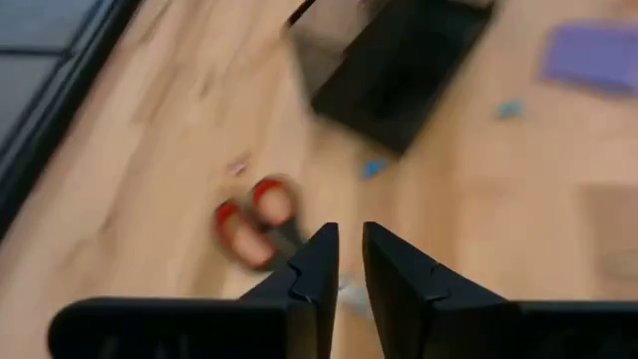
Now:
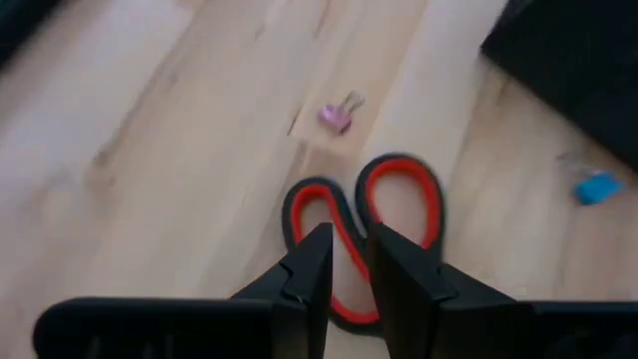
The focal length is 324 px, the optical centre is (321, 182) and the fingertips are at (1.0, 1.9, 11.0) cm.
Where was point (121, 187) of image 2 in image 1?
[120, 239]
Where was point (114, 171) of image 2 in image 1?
[114, 230]
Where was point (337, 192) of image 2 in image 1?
[242, 206]
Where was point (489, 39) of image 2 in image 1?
[315, 99]
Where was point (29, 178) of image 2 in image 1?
[63, 247]
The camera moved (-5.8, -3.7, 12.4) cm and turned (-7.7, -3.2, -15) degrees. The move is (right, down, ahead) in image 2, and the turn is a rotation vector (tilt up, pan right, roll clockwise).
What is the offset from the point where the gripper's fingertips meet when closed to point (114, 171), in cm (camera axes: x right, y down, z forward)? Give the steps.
Same point in image 1: (114, 230)
Lens distortion: small
Without the rotation = (114, 230) rotated by (7.7, 3.2, 15) degrees = (139, 135)
Shift in y = 135 − 171 = -36 px
Pixels from centre = 135 − 182 = -47 px
Depth = (focal length × move down − pixels from centre × move ahead) ÷ shift = (324 × (-3.7) − (-47) × 12.4) ÷ (-36) = (-1198.8 − (-582.8)) ÷ (-36) = -616 ÷ (-36) = 17.1 cm
Right of the camera ≈ -11.1 cm
Down from the camera ≈ -0.6 cm
Offset = (right, down, depth) − fingertips = (-11.1, -0.6, 17.1) − (1.0, 1.9, 11.0) = (-12.1, -2.5, 6.1) cm
Between the fingers? no
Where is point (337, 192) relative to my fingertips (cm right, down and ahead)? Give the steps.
Same point in image 1: (242, 206)
Lens distortion: small
Without the rotation = (242, 206) rotated by (7.7, 3.2, 15) degrees = (263, 144)
Shift in x = 263 − 337 = -74 px
Pixels from centre = 263 − 321 = -58 px
Depth = (focal length × move right − pixels from centre × move ahead) ÷ shift = (324 × (-5.8) − (-58) × 12.4) ÷ (-74) = (-1879.2 − (-719.2)) ÷ (-74) = -1160 ÷ (-74) = 15.7 cm
Right of the camera = (x − centre x) × depth ÷ focal length = (337 − 321) × 15.7 ÷ 324 = 0.8 cm
Down from the camera = (y − centre y) × depth ÷ focal length = (192 − 182) × 15.7 ÷ 324 = 0.5 cm
Offset = (right, down, depth) − fingertips = (0.8, 0.5, 15.7) − (1.0, 1.9, 11.0) = (-0.2, -1.4, 4.7) cm
Between the fingers? no
